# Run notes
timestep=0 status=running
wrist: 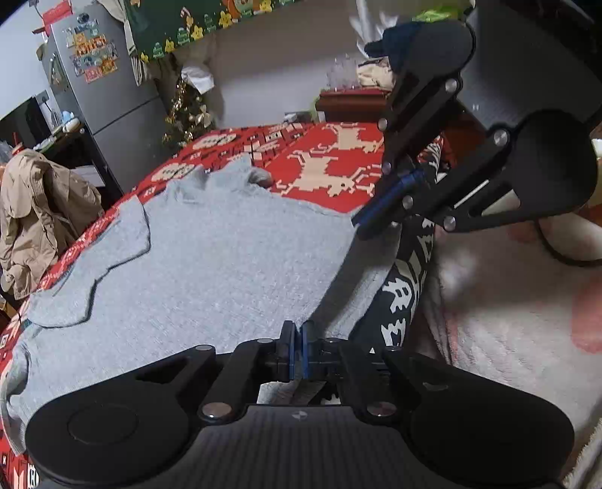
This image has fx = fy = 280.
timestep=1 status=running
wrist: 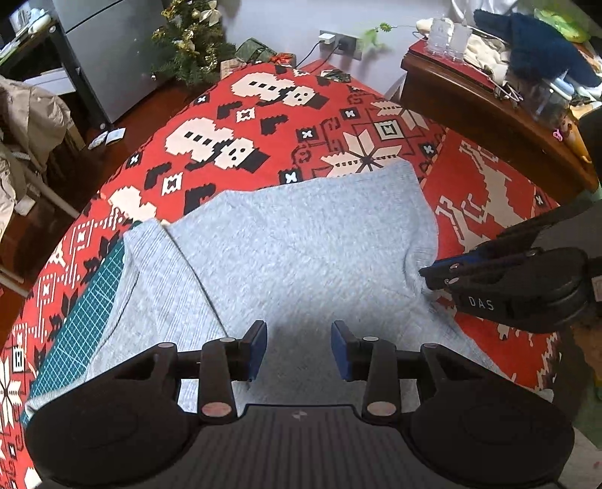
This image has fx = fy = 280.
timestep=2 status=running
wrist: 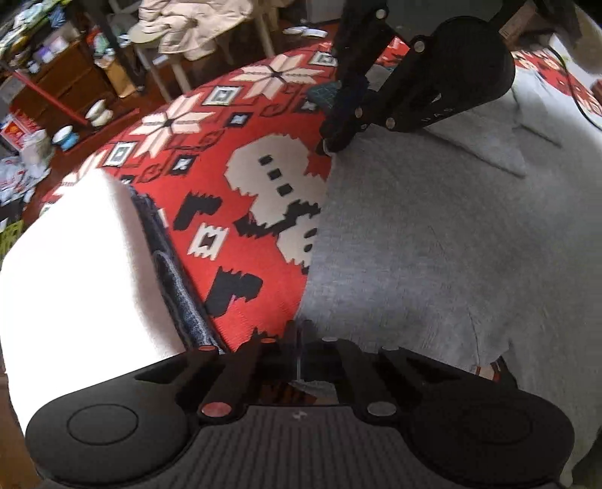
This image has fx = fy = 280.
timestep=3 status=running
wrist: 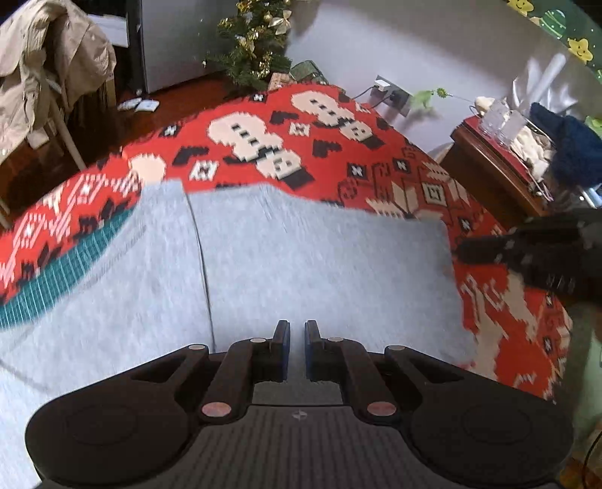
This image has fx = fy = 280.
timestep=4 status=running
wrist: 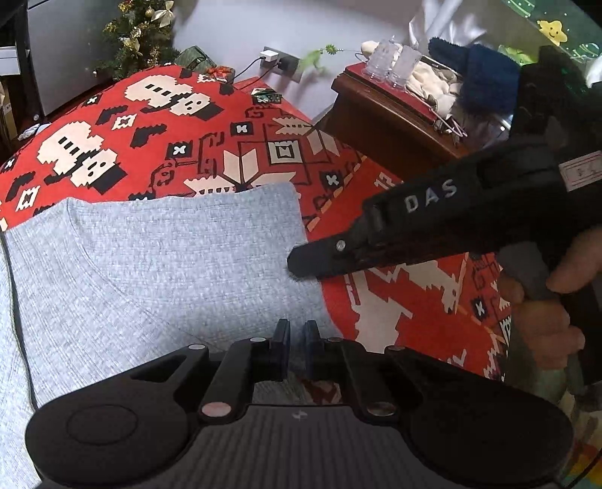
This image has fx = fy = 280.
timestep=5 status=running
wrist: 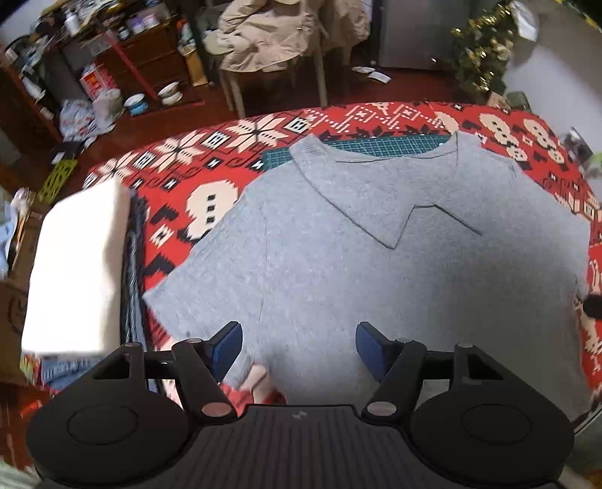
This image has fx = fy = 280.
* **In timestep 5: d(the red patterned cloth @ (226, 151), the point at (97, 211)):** 0.20m.
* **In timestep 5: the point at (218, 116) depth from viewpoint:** 1.20m.
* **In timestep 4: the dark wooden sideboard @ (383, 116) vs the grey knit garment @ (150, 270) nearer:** The grey knit garment.
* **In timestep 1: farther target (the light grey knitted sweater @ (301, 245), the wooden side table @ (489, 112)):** The wooden side table.
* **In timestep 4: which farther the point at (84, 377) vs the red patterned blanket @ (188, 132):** The red patterned blanket @ (188, 132).
